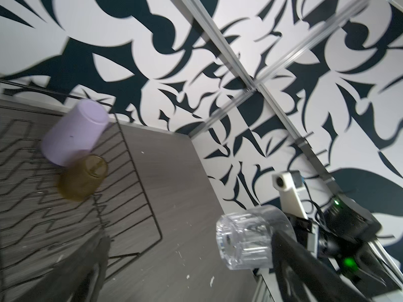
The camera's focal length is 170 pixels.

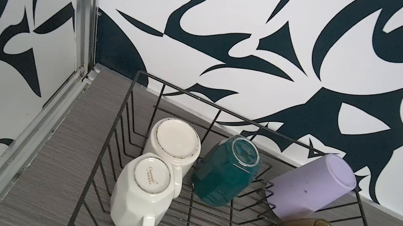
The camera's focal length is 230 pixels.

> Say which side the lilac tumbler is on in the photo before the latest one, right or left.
left
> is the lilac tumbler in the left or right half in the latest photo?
right
